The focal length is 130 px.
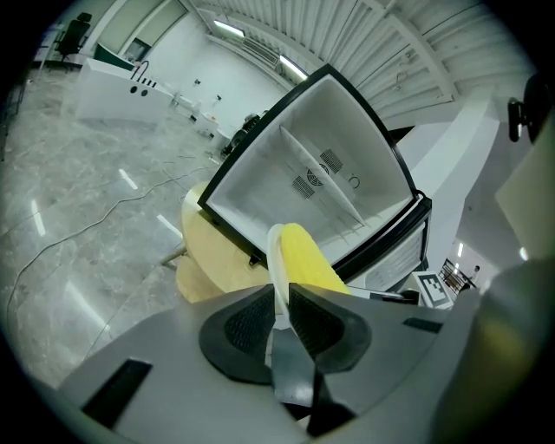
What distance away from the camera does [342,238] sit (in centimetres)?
39.6

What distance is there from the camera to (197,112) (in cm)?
281.0

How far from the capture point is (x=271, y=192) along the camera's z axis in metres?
0.50

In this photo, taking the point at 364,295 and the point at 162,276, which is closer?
the point at 364,295

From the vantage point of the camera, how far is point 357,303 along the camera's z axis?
62 millimetres

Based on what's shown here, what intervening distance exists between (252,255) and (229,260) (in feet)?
0.23

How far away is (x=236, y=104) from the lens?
9.291 ft

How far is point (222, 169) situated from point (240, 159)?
4.9 cm

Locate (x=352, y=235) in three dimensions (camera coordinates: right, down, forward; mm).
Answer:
(224, 44, 367)

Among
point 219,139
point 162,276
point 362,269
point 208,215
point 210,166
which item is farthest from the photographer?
point 219,139

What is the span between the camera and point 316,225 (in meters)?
0.54

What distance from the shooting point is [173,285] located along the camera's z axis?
65.5cm

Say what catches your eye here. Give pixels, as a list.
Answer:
- corn (304,257)

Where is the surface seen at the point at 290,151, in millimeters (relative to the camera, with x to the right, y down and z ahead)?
(43, -249, 432)

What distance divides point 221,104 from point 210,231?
441.9cm

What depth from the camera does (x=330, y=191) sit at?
42.6cm

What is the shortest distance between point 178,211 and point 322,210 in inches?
48.18

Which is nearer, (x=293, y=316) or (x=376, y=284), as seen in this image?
(x=293, y=316)
